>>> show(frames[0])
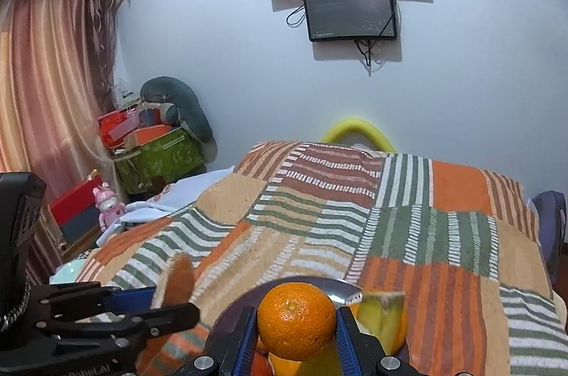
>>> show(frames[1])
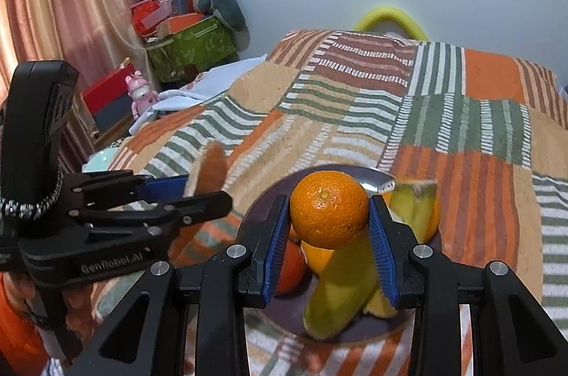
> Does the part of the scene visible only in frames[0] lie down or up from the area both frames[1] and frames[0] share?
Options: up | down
up
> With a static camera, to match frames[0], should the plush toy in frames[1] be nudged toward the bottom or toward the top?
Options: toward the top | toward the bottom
toward the bottom
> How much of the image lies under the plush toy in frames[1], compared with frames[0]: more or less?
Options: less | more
more
